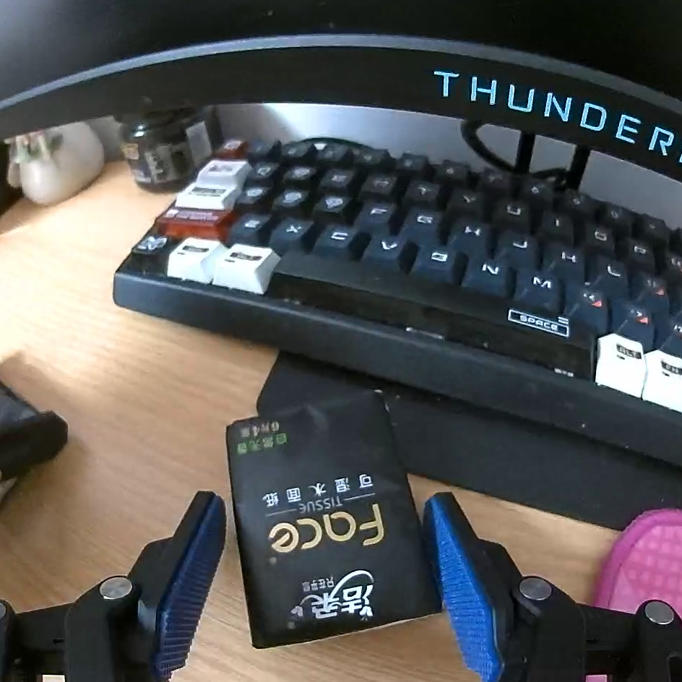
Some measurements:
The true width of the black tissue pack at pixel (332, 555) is 4.6 cm.
